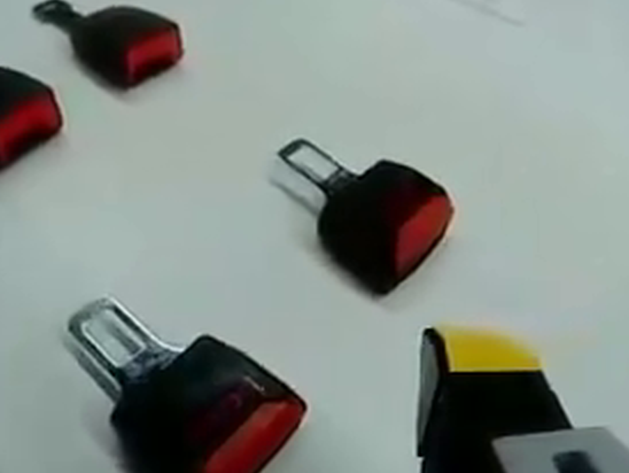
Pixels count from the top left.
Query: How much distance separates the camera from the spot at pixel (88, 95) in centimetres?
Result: 27
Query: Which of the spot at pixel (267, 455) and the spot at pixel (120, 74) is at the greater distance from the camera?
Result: spot at pixel (120, 74)
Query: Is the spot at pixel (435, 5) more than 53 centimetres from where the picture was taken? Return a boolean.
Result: false
